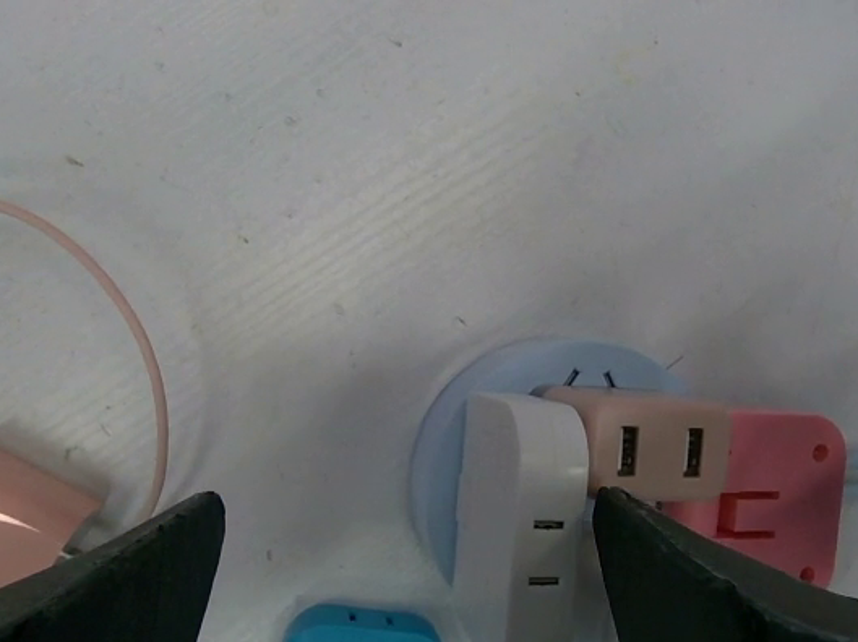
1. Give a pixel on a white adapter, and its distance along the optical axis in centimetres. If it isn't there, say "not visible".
519,526, 13.7 cm
